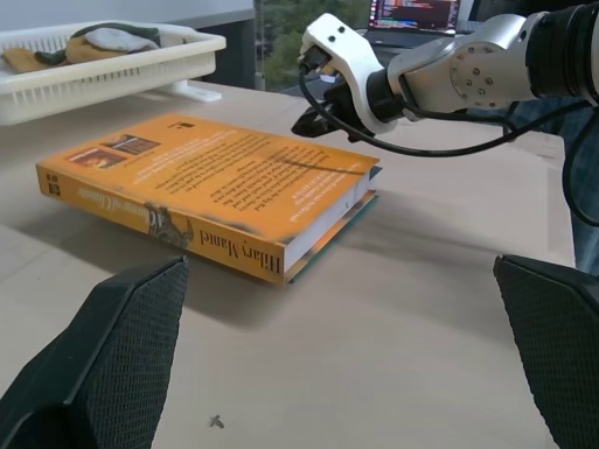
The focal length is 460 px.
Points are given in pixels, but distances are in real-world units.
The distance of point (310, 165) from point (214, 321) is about 0.157 m.
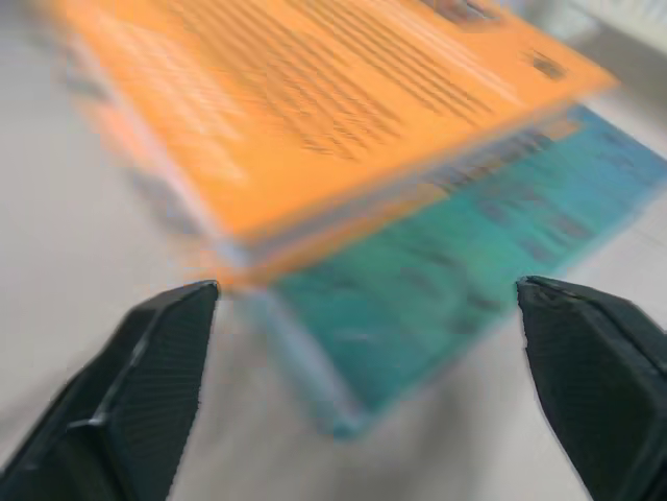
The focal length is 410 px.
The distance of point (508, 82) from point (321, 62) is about 0.084 m.
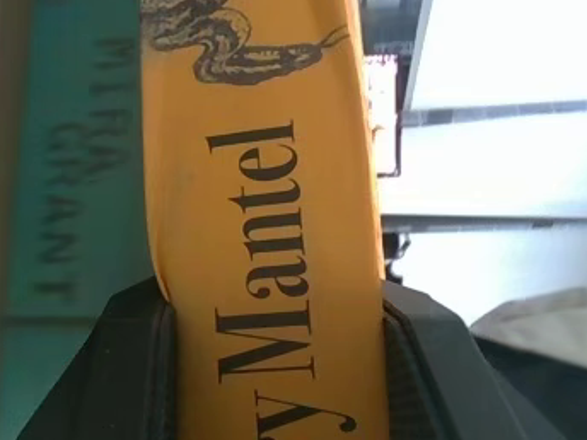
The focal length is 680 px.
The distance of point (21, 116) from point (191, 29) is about 0.082 m.
